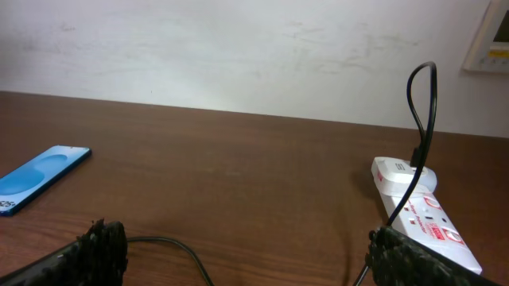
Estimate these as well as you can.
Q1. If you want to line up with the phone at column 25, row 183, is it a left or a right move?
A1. left

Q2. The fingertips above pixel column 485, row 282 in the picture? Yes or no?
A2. Yes.

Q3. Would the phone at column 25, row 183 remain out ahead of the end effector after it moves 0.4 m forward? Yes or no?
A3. No.

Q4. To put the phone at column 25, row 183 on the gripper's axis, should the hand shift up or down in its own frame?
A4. Down.

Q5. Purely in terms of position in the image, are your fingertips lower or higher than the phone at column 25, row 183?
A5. Lower.

